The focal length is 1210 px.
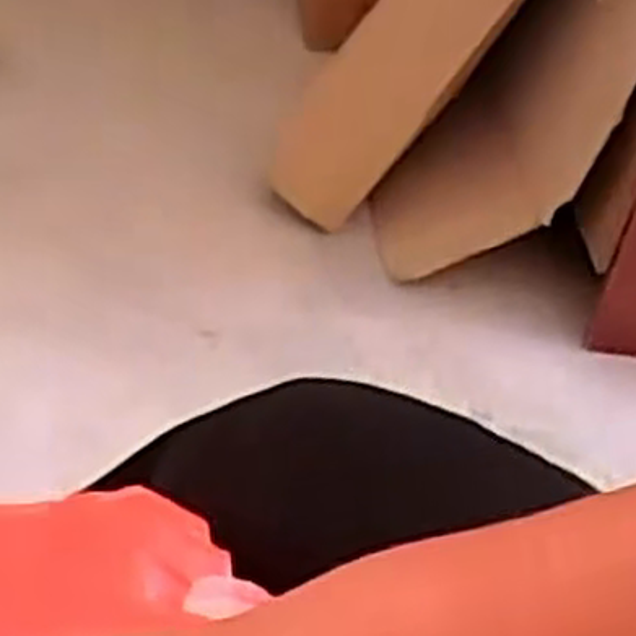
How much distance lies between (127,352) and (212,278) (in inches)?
6.00

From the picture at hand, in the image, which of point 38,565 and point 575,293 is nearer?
point 38,565

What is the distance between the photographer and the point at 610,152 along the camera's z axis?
1356 mm

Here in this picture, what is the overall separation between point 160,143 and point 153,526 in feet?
4.825

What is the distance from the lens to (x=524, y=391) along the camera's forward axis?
1.484m

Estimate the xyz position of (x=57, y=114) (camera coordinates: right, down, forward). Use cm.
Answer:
(-40.6, -31.7, 186.5)

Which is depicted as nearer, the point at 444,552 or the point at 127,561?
the point at 444,552

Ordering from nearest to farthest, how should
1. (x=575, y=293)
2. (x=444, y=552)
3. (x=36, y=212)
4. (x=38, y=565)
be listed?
(x=444, y=552), (x=38, y=565), (x=575, y=293), (x=36, y=212)

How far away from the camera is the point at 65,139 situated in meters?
1.838

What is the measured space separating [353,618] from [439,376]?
115.1 cm

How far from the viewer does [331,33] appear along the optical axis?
2095 millimetres

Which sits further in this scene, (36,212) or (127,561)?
(36,212)

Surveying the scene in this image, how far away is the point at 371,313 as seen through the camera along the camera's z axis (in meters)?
1.476

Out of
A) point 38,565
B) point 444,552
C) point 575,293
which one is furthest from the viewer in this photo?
point 575,293

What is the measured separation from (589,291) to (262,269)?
390mm

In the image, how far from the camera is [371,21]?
1760 millimetres

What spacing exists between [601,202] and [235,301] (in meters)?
0.442

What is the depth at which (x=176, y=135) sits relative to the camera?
75.15 inches

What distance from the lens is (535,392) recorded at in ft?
4.874

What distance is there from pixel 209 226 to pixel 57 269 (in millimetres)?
224

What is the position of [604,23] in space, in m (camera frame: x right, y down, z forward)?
(0.298, -0.309, 1.312)

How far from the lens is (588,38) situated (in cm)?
133.8

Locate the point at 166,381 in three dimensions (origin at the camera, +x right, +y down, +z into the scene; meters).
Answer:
(-0.183, 0.077, 1.455)
